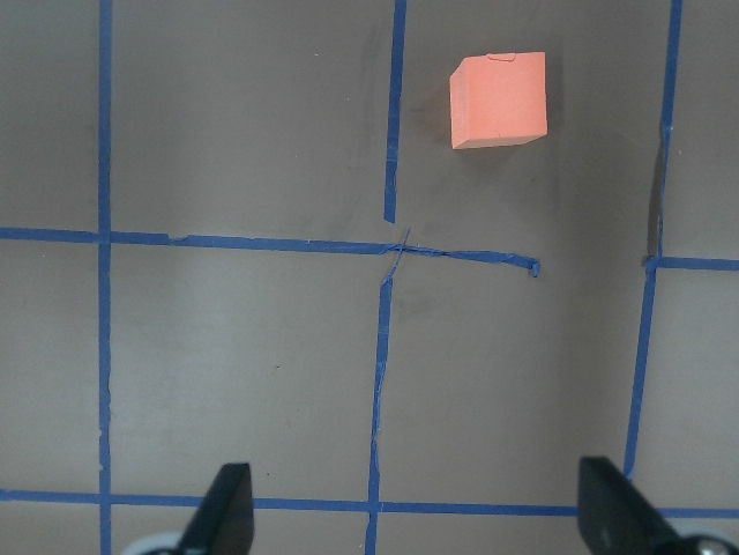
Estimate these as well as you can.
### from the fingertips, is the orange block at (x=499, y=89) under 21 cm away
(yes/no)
No.

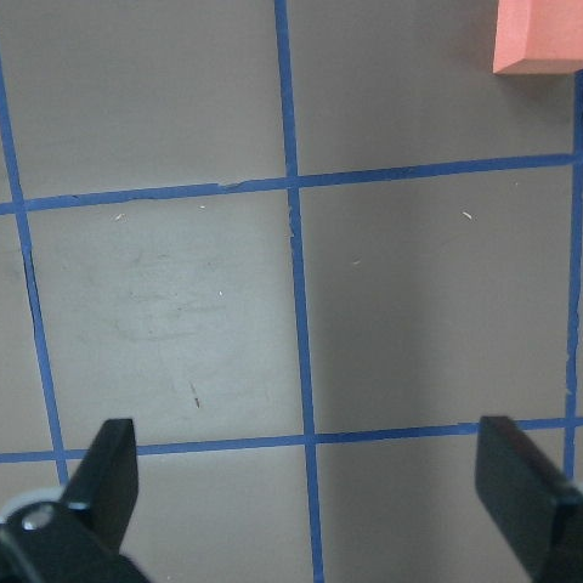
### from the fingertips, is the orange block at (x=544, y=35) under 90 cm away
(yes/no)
Yes.

